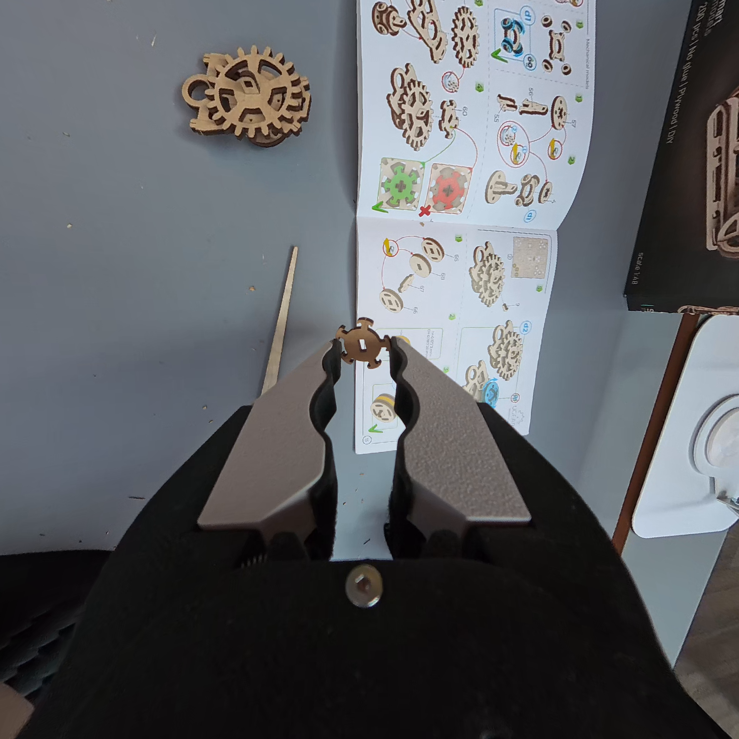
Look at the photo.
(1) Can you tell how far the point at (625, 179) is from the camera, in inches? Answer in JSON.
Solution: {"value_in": 8.7}
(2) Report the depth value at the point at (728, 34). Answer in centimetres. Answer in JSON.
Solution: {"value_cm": 18.4}
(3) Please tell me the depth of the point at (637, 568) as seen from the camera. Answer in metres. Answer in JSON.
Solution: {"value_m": 0.330}
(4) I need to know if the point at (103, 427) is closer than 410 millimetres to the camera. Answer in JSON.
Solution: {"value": true}
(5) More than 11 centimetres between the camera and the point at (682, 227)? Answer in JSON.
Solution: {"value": true}
